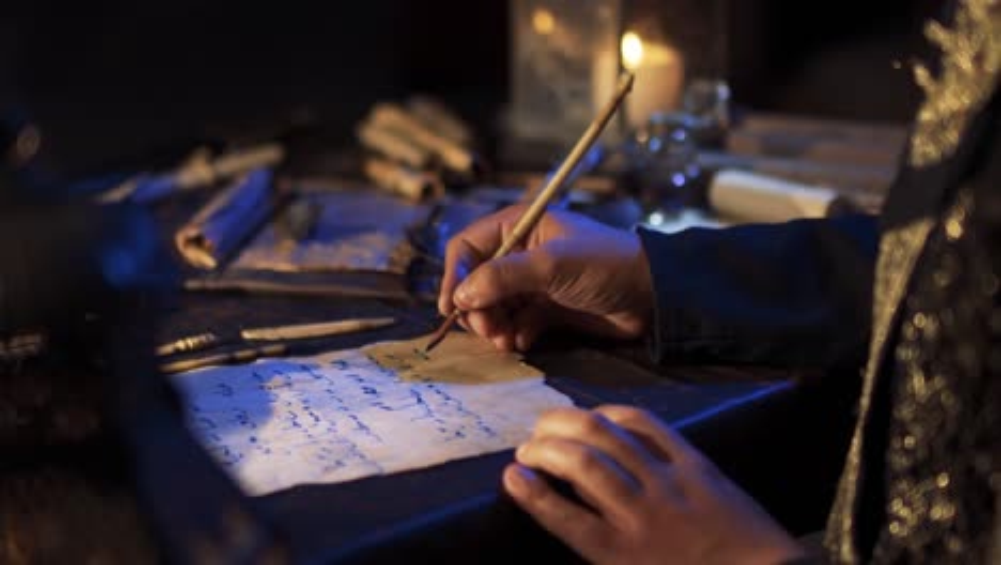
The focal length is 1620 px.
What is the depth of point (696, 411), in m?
0.798
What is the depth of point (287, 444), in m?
0.756
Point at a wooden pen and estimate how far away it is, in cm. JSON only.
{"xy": [546, 193], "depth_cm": 89.0}
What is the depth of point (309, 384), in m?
0.827
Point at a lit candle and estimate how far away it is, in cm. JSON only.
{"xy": [651, 78], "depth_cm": 133.9}
